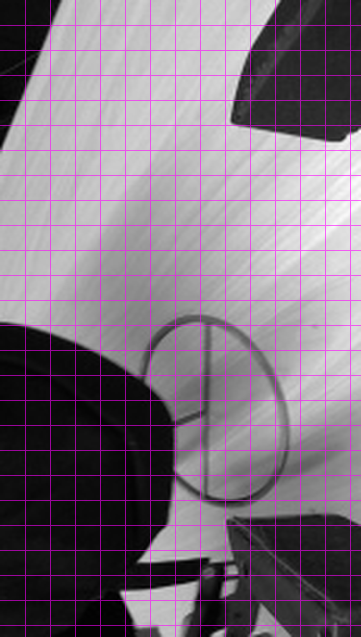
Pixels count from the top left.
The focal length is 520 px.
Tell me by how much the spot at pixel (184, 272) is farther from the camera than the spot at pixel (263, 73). approx. 33.3cm
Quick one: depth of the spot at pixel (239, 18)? approx. 35.3cm
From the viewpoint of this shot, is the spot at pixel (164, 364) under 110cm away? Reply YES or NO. YES
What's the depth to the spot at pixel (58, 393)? approx. 24.1cm
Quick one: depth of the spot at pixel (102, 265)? approx. 49.1cm
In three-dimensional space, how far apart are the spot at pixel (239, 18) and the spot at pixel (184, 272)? approx. 17.2cm
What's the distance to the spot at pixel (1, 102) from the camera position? approx. 149.6cm
